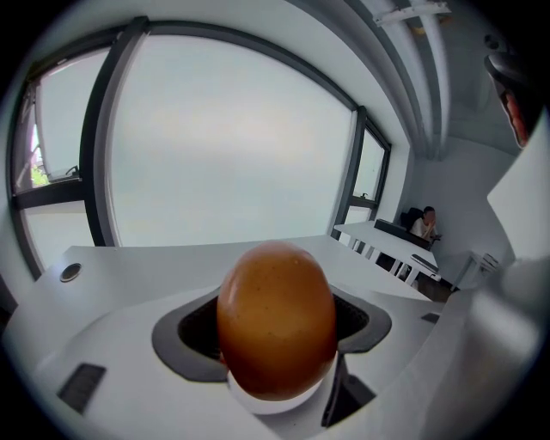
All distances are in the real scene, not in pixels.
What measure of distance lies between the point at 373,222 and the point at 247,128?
1.23 m

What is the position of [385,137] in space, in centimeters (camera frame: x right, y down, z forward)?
(133.8, -101.8, 112.8)

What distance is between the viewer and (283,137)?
26.89 inches

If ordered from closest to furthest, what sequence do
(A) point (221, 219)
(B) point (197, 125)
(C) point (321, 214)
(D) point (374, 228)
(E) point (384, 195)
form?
1. (B) point (197, 125)
2. (A) point (221, 219)
3. (D) point (374, 228)
4. (C) point (321, 214)
5. (E) point (384, 195)

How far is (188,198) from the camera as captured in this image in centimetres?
55.9

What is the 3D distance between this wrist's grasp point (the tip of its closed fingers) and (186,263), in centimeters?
34.2

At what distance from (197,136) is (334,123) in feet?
3.18

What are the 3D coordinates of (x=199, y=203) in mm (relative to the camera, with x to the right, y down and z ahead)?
(-378, -88, 595)

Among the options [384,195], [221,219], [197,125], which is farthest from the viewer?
[384,195]

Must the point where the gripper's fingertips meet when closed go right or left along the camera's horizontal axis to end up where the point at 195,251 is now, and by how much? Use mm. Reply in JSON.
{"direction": "left", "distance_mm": 263}

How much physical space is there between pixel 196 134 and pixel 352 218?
5.191 ft

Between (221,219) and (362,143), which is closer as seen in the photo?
(221,219)

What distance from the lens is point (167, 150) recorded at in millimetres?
435

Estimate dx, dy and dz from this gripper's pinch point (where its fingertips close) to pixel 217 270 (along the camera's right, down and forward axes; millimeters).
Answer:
(-165, 82, 215)

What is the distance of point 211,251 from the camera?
391 millimetres

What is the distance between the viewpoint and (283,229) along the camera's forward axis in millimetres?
940

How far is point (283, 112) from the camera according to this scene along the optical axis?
62.3cm

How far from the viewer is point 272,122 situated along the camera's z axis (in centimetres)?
62.0

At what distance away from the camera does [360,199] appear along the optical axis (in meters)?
1.21

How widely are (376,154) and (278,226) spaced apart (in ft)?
4.87

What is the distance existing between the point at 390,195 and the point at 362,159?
78.3 centimetres

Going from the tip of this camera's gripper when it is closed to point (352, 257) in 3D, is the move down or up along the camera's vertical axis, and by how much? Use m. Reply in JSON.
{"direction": "down", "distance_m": 0.094}

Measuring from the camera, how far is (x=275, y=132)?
0.65 m

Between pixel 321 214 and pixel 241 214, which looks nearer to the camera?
pixel 241 214

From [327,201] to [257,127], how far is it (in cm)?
81.2

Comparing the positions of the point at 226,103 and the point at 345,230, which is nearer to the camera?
the point at 226,103

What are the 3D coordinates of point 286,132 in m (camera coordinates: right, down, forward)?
(0.067, -0.523, 0.684)
